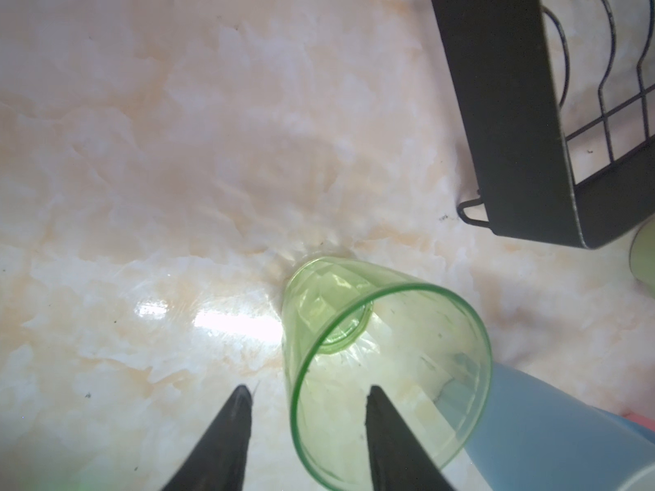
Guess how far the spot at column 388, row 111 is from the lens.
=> around 17.9 cm
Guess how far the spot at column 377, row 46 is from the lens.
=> around 17.0 cm
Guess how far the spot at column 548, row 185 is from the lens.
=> around 14.1 cm
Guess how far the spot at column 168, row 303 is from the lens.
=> around 15.7 cm
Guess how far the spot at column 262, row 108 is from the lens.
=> around 15.6 cm
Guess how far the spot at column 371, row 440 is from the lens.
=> around 8.7 cm
